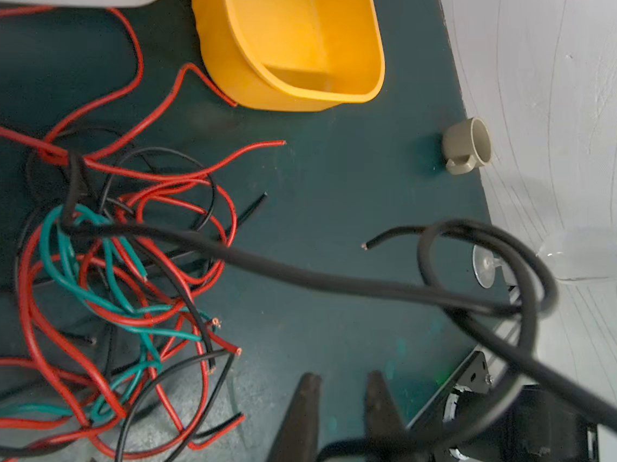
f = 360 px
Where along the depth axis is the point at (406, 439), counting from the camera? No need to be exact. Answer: 0.08 m.
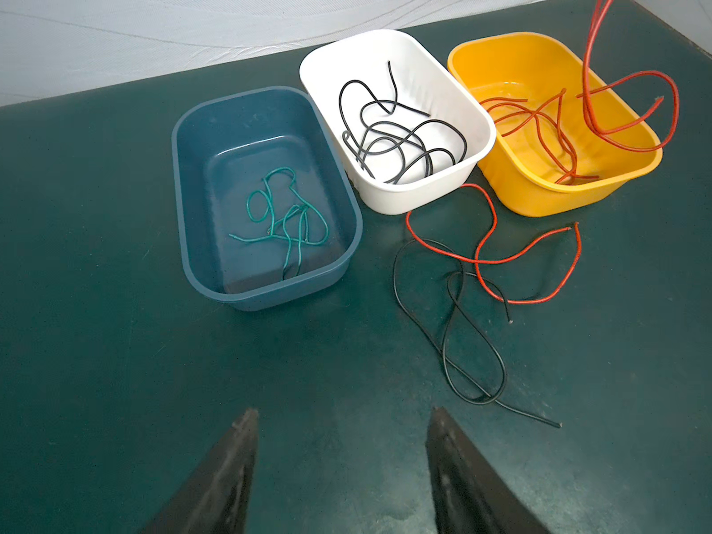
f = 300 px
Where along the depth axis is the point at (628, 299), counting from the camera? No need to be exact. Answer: 0.32 m.
